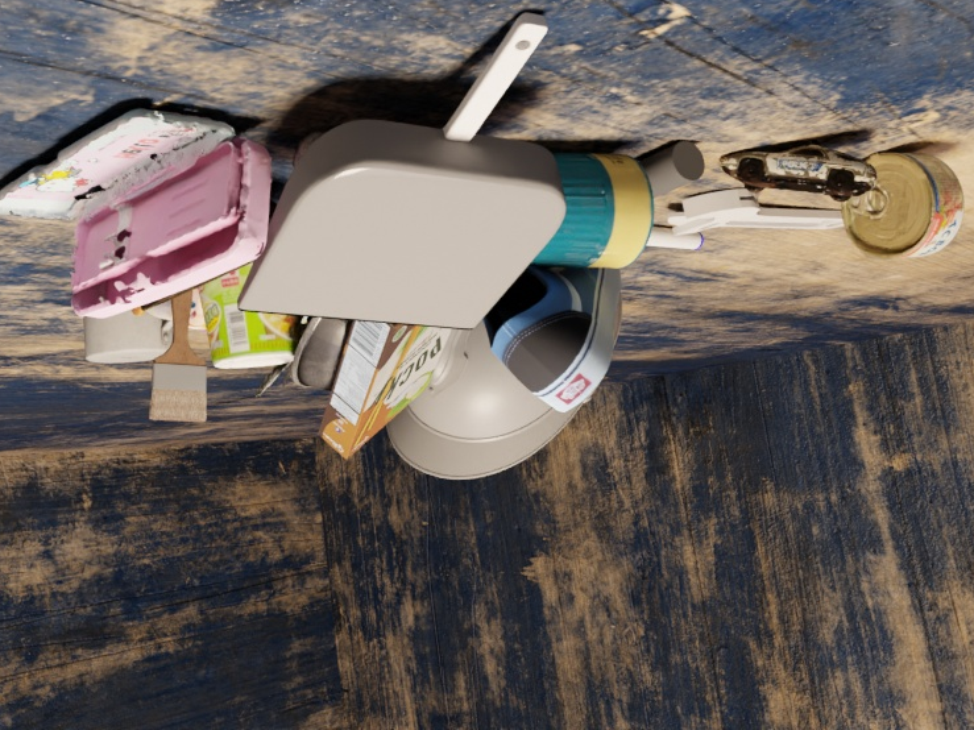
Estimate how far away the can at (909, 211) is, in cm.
97.4
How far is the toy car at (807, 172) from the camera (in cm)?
91.3
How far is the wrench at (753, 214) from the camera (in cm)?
112.6
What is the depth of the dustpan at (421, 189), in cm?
68.6
